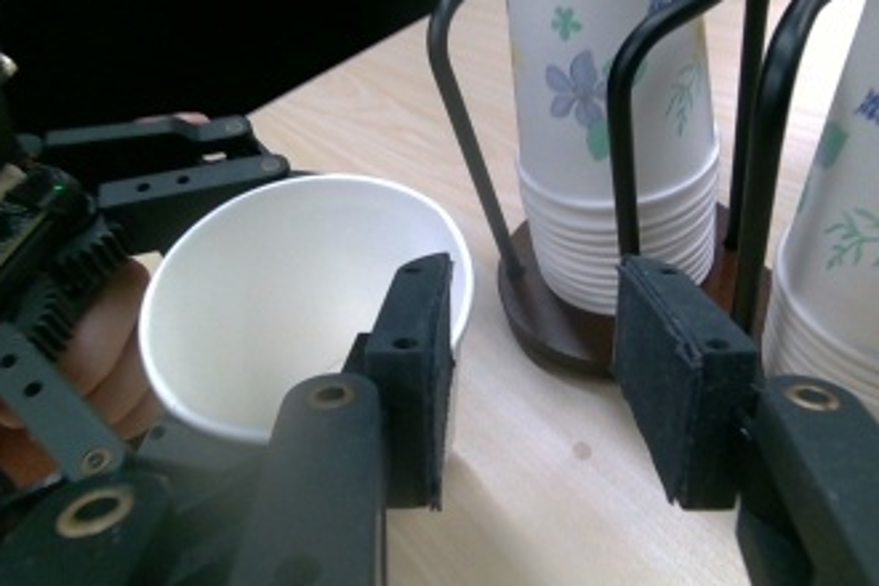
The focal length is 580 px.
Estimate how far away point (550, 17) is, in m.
0.156
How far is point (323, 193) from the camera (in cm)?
15.2
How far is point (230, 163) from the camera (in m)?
0.163
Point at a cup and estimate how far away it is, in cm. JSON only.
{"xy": [270, 283], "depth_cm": 15.6}
